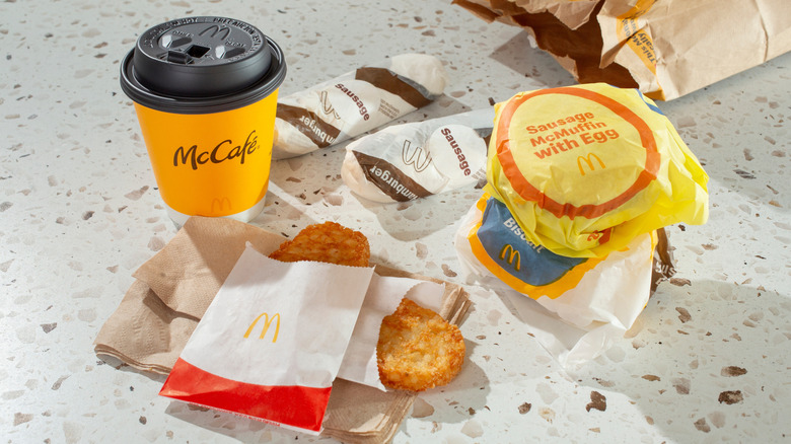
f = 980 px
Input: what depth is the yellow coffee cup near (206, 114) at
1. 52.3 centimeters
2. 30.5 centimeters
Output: 1
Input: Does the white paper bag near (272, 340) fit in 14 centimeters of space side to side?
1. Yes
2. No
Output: 1
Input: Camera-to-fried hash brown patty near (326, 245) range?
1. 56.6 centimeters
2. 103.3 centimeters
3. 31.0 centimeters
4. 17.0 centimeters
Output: 1
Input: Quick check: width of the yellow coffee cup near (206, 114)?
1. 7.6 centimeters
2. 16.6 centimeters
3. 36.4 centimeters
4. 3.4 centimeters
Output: 1
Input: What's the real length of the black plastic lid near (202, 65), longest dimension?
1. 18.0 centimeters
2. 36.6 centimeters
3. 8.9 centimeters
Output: 3
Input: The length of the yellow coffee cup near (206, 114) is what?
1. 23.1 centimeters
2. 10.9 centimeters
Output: 2
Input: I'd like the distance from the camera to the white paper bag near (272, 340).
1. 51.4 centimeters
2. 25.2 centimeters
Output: 1
